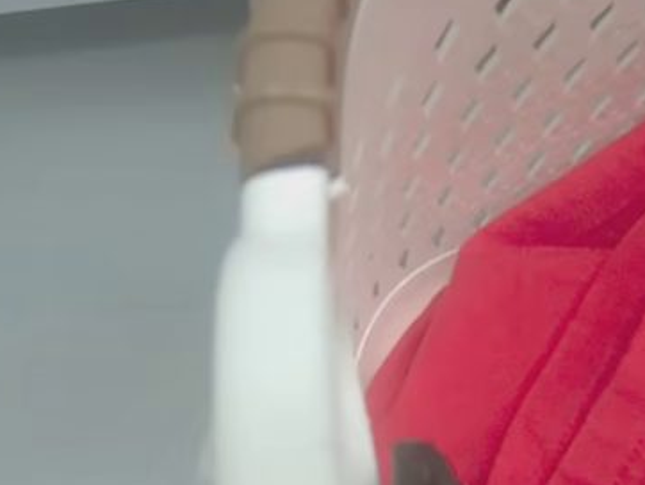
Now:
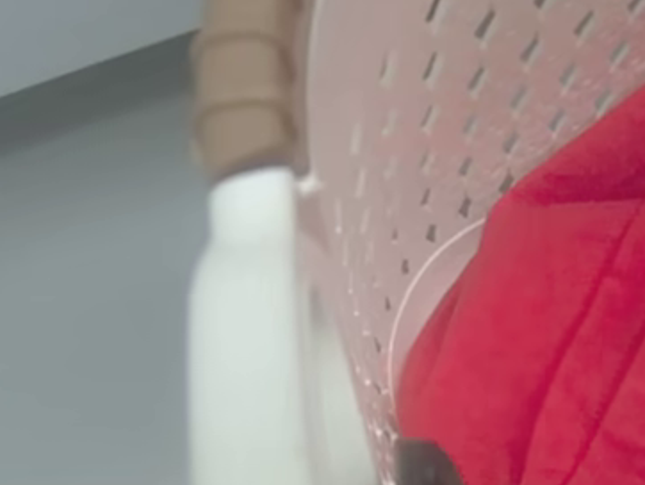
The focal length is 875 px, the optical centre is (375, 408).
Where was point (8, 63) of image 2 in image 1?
out of view
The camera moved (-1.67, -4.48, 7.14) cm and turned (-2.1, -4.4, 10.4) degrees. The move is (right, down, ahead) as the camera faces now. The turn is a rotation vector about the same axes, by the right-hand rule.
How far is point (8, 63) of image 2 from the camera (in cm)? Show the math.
Match in image 1: out of view, so can't triangulate
Estimated depth: about 23.2 cm
